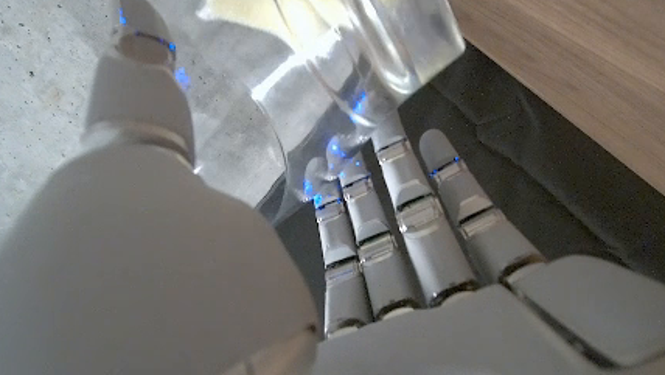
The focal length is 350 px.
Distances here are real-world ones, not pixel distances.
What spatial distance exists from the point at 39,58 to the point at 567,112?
1.020m

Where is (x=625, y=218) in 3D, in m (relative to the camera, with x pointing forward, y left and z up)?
(0.383, -0.336, -0.034)

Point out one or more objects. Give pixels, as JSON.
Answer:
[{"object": "cup", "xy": [356, 16]}]

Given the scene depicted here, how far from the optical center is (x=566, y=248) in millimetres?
410

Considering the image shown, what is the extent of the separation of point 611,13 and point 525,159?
258 mm

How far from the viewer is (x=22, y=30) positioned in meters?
0.773

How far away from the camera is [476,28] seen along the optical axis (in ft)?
1.980

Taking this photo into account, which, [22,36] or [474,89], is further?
[22,36]

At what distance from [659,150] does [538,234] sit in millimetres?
152

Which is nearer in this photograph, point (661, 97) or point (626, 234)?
point (661, 97)

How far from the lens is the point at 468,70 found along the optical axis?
69.1cm

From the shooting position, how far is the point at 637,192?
0.386 m

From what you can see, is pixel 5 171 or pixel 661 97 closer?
pixel 661 97

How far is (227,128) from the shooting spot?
98.7 cm

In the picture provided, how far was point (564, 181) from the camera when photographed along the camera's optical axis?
17.77 inches

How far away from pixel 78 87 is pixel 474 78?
34.56 inches

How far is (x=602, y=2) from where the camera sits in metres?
0.278

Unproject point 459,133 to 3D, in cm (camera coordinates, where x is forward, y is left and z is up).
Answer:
(63.4, -23.1, 8.8)
